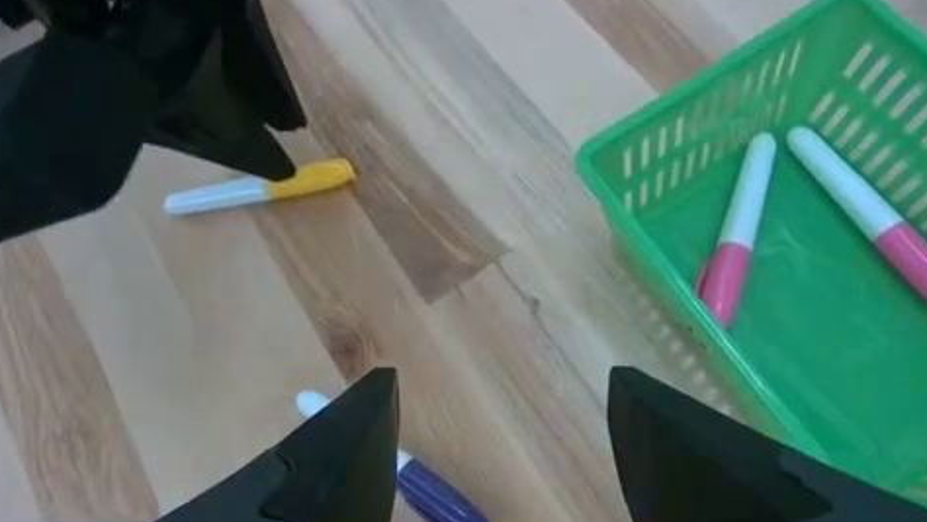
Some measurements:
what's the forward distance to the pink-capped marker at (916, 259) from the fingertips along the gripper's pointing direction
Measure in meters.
Close to 0.109 m.
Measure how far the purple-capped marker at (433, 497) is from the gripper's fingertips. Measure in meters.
About 0.126 m straight-line.
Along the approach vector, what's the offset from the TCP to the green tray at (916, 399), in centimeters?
8.9 cm more.
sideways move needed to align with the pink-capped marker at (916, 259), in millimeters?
It comes to 152 mm right.
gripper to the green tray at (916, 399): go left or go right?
I'd say right.
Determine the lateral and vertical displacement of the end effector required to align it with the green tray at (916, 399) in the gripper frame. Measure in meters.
To line the gripper up with the green tray at (916, 399) in its own frame, it should move 0.149 m right and 0.057 m down.
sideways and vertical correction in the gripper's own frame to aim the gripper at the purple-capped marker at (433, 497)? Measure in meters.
It's 0.014 m left and 0.093 m down in the gripper's frame.
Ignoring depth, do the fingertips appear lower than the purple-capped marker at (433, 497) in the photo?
No.
